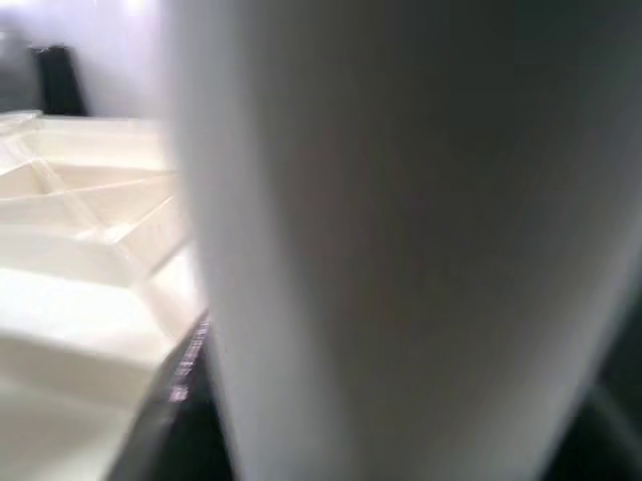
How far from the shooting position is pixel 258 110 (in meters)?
0.043

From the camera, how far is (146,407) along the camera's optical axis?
60 millimetres

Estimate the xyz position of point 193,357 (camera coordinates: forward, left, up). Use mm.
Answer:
(67, 21, -20)

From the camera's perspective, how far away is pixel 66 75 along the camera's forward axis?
2.587ft

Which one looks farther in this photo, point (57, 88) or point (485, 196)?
point (57, 88)

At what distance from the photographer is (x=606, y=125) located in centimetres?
4.5

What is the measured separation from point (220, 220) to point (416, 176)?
0.024 meters

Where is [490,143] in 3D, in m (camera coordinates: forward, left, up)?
(0.044, -0.018, 0.010)

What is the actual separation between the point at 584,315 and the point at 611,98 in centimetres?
3.1

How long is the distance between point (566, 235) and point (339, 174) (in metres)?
0.029

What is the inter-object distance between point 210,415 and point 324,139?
0.149ft

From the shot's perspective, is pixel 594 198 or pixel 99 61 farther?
pixel 99 61

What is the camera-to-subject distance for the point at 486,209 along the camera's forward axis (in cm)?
4.7

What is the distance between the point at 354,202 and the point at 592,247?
0.105 feet

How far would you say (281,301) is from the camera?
5.5 centimetres

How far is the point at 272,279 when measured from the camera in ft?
0.179

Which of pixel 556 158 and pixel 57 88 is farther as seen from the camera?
pixel 57 88

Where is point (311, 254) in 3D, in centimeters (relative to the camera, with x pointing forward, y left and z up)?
(5.1, 0.1, -0.2)

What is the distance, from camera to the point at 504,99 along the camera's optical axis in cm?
4.3

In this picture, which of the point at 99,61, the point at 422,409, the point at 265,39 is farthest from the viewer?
the point at 99,61

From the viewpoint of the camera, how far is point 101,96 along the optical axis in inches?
30.90

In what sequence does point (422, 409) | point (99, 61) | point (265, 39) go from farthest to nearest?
point (99, 61) → point (422, 409) → point (265, 39)
